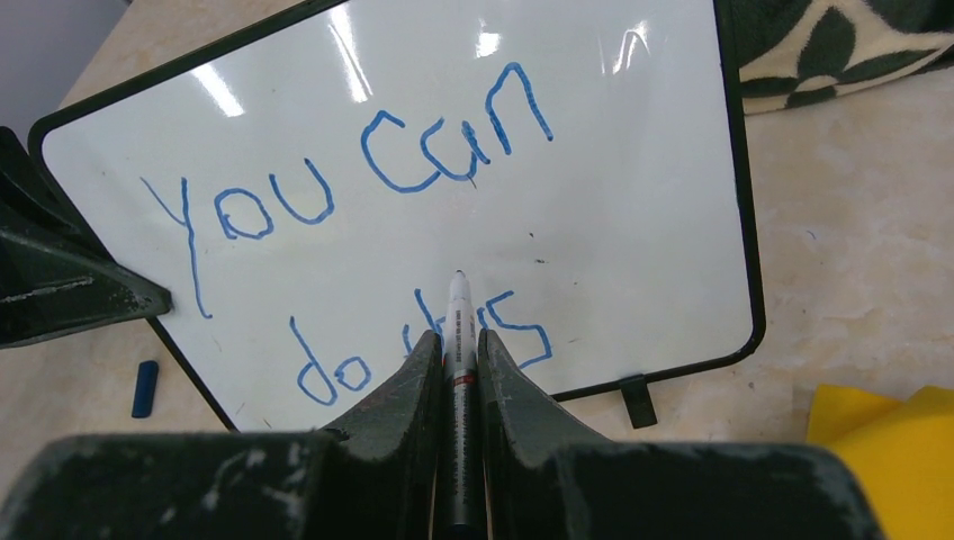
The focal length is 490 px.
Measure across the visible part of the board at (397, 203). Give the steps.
Actual size ≈ 29.8 cm
Edge pixels: (98, 240), (746, 162)
Size in pixels = √((746 − 98)² + (240 − 162)²) = 653 px
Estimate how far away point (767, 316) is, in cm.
27.5
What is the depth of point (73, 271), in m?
0.234
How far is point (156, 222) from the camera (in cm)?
22.7
